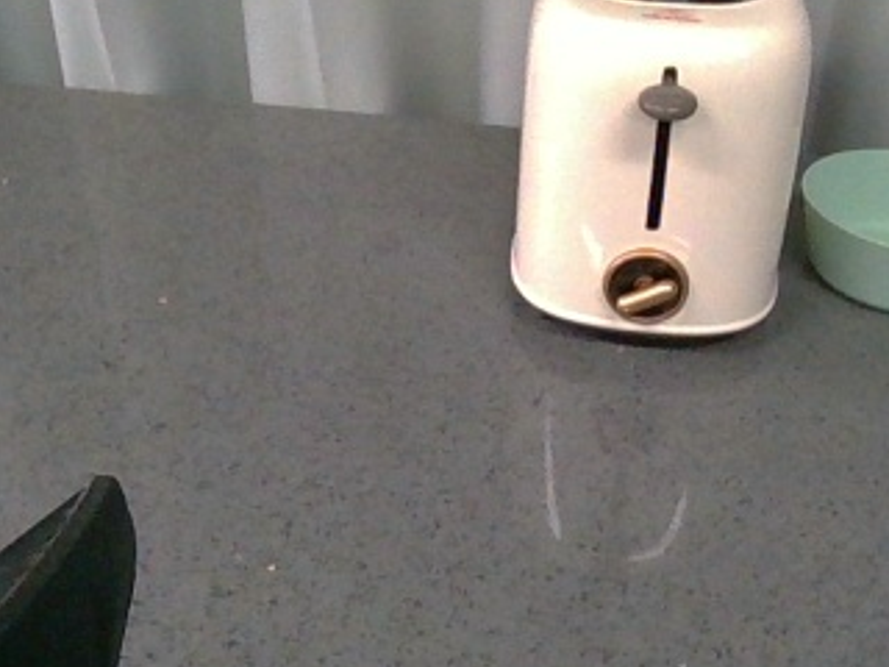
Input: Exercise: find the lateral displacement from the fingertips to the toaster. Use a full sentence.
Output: With respect to the gripper tips, the lateral displacement of the toaster is 0.075 metres to the right.
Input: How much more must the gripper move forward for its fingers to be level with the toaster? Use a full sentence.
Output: The along-axis distance from the fingertips to the toaster works out to 0.358 metres.
